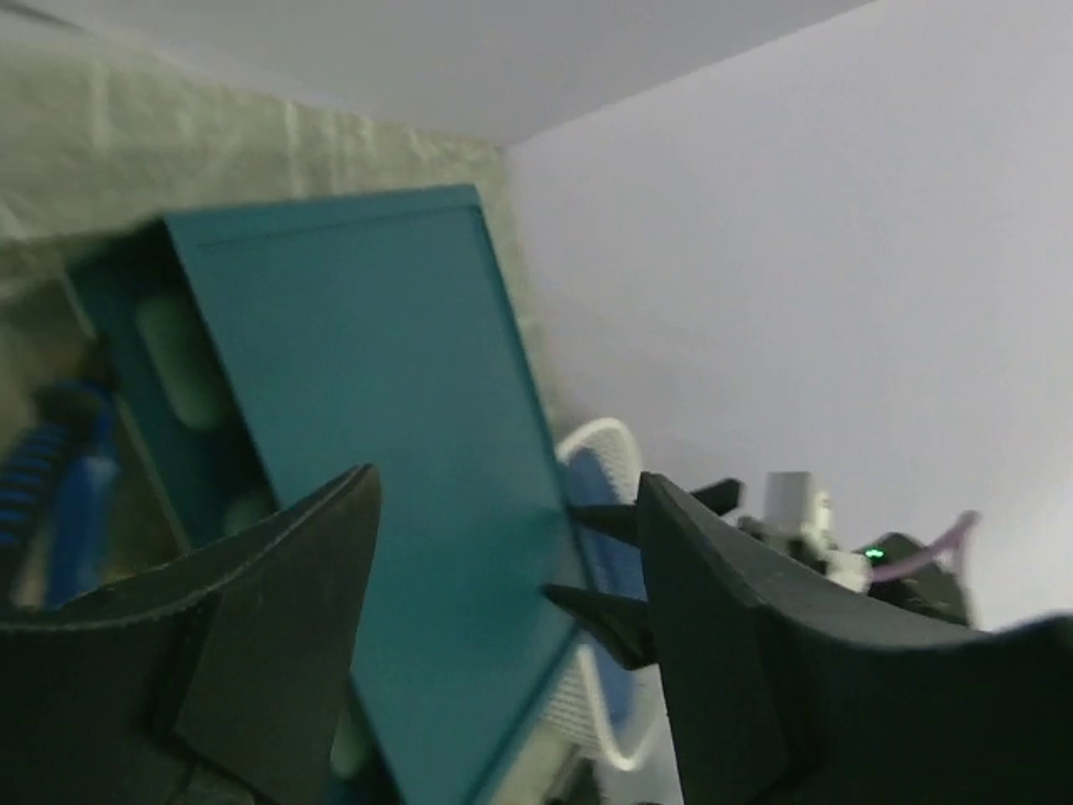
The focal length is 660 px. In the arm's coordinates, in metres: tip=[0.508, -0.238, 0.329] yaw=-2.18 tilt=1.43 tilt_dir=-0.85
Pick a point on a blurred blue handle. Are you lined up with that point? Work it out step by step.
Blurred blue handle: at (59, 487)
Going straight down, the gripper lands at: (43, 560)
Gap right in the image ≈ -0.005 m (measured parallel to the ground, though from here the point appears right of the landing spot)
Gap up in the image ≈ 0.027 m
Image right, in the arm's axes = (cos(yaw), sin(yaw)) = (cos(-2.18), sin(-2.18)) = (-0.572, -0.820)
Image up, in the arm's axes = (-sin(yaw), cos(yaw)) = (0.820, -0.572)
Move = gap right · image right + gap up · image up = -0.005 · (-0.572, -0.820) + 0.027 · (0.820, -0.572) = (0.025, -0.011) m
Target = tip + move = (0.508, -0.238) + (0.025, -0.011) = (0.533, -0.249) m
Distance to move = √(0.025² + (-0.011)²) = 0.027 m
Lined up (within 0.02 m)? 0.027 ≥ 0.02, so no
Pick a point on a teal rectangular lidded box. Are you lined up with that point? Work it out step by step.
Teal rectangular lidded box: at (369, 436)
Going straight down, the gripper lands at: (43, 560)
Gap right in the image ≈ 0.097 m
Gap up in the image ≈ 0.073 m
Image right, in the arm's axes = (cos(yaw), sin(yaw)) = (cos(-2.18), sin(-2.18)) = (-0.572, -0.820)
Image up, in the arm's axes = (-sin(yaw), cos(yaw)) = (0.820, -0.572)
Move = gap right · image right + gap up · image up = 0.097 · (-0.572, -0.820) + 0.073 · (0.820, -0.572) = (0.004, -0.121) m
Target = tip + move = (0.508, -0.238) + (0.004, -0.121) = (0.512, -0.359) m
Distance to move = √(0.004² + (-0.121)²) = 0.121 m
Lined up (within 0.02 m)? 0.121 ≥ 0.02, so no
